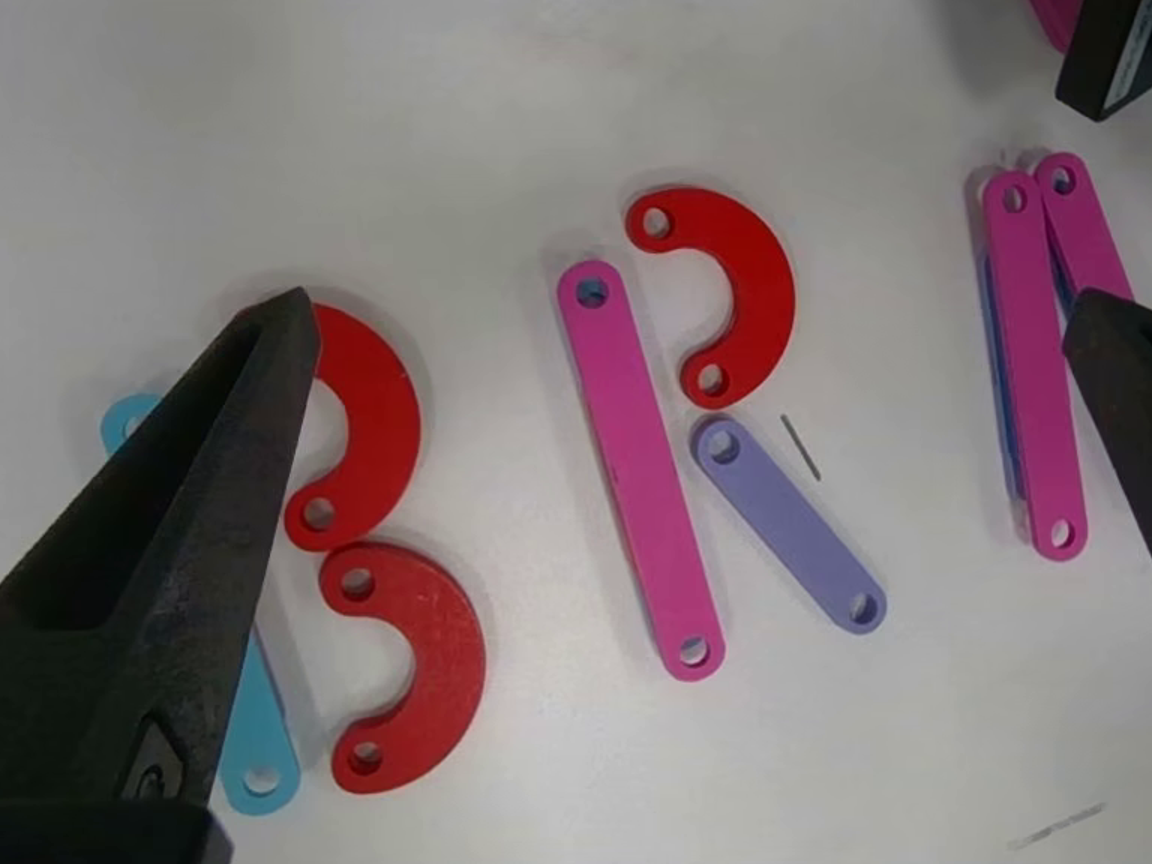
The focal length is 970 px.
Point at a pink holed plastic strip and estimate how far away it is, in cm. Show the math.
Position in the image: (596, 314)
Edges: (582, 263), (698, 679)
Apparent span = √((698 - 582)² + (679 - 263)²) = 432 px
Real span ≈ 13.1 cm
Depth = focal length · real span / apparent span = 970 · 13.1 / 432 = 29.4 cm
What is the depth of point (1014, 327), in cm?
31.5
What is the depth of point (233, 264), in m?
0.27
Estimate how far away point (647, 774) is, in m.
0.30
